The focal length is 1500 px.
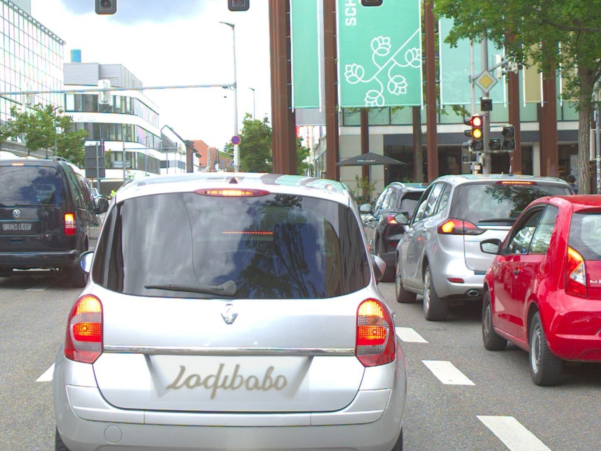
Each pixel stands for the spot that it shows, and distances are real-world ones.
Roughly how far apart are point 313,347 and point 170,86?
58946 mm

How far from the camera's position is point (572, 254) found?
36.9ft

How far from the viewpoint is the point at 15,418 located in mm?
9641

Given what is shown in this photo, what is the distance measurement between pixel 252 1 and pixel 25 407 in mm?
25268

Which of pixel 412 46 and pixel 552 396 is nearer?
pixel 552 396

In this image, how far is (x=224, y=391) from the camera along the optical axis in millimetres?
6667

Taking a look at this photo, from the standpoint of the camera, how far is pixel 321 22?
64.7m

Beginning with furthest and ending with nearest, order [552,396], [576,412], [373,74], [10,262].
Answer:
[373,74] → [10,262] → [552,396] → [576,412]

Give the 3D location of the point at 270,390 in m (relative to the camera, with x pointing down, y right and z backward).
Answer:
(0.73, -0.13, -6.73)

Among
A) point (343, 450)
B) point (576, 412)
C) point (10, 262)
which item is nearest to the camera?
point (343, 450)

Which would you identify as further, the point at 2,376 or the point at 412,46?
the point at 412,46

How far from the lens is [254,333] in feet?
22.6

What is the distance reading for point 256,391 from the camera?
672 cm

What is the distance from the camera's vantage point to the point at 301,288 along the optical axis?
6.74 metres

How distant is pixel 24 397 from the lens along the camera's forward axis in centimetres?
1054

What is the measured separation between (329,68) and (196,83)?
5.81 meters

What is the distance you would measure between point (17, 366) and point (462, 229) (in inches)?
231

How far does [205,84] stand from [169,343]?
5887cm

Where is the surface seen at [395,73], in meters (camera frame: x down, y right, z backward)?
(-6.53, 4.11, -64.88)

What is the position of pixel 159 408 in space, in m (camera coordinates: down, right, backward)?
(0.80, -0.62, -6.65)

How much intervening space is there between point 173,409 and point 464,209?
33.5 feet

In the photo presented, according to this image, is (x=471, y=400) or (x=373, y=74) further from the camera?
(x=373, y=74)

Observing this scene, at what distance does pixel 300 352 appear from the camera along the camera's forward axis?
670 cm
